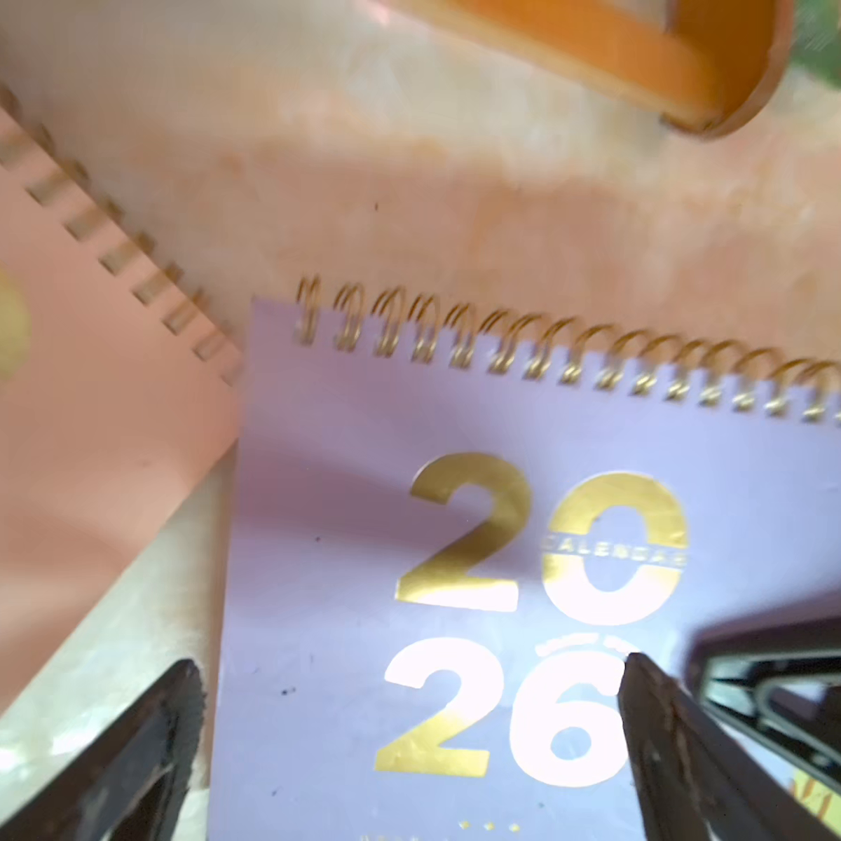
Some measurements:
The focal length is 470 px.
Moving the green packet at (839, 42) the greatest distance sideways to touch a side border, which border, right or left, would it touch? Answer: Left.
Would pulling the lilac calendar at (498, 521) toward the green packet at (839, 42) mean dragging it to the right in the image? Answer: Yes.
